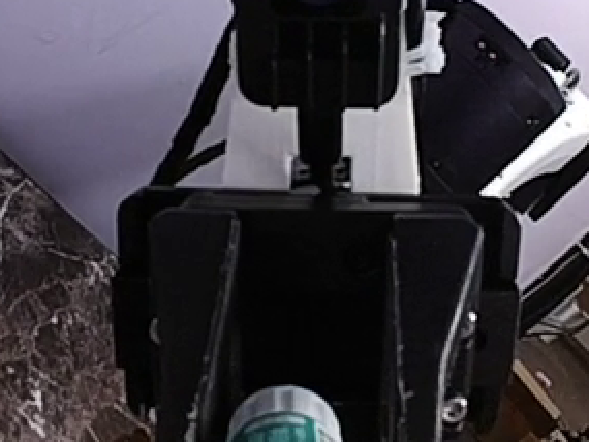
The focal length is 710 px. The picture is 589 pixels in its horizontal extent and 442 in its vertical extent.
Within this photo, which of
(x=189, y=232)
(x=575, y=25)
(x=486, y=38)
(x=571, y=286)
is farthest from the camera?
(x=571, y=286)

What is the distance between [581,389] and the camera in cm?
426.3

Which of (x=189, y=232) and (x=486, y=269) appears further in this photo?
(x=486, y=269)

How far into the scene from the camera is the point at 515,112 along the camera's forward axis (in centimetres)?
23.4

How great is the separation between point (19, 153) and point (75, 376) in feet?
1.064

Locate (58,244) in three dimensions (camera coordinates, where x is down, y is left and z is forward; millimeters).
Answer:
(26, 229, 669)

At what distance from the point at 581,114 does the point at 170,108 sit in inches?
17.77

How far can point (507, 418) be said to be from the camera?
363.4 cm

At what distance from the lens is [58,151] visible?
30.20 inches

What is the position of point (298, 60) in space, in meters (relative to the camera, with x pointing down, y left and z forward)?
(-0.036, -0.001, 0.156)

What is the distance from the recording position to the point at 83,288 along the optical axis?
65.1 cm

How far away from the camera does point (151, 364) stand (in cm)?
17.7

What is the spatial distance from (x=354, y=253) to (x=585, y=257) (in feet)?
2.347

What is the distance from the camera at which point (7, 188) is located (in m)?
0.659

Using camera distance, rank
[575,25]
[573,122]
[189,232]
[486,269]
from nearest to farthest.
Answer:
[189,232]
[486,269]
[573,122]
[575,25]

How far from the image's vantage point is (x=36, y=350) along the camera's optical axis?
0.539 metres

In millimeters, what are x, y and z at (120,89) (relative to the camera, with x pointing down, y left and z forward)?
(-140, 188, 741)

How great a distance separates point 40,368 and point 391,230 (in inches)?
17.72

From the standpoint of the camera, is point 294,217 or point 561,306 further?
point 561,306

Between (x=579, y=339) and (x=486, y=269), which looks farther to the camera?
(x=579, y=339)

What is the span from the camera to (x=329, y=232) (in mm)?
161

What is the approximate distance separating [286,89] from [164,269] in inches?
1.96

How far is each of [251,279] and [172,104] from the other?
2.001ft
